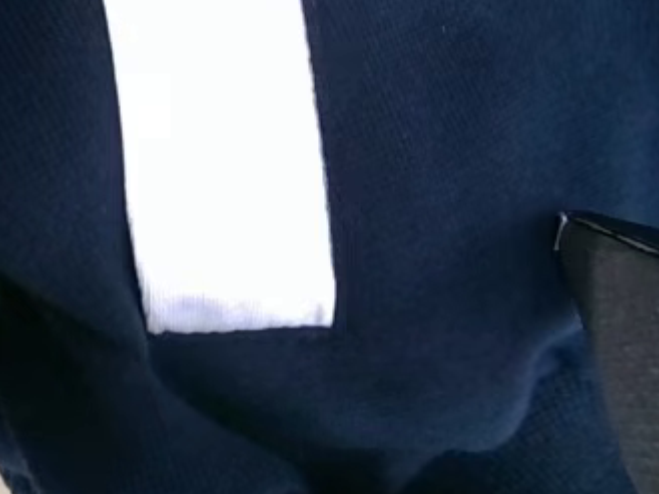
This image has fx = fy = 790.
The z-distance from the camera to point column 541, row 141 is 103 millimeters.
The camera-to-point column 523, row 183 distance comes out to 103 millimeters.
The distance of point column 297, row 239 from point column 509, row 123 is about 31 millimeters.
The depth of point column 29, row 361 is 86 millimeters.
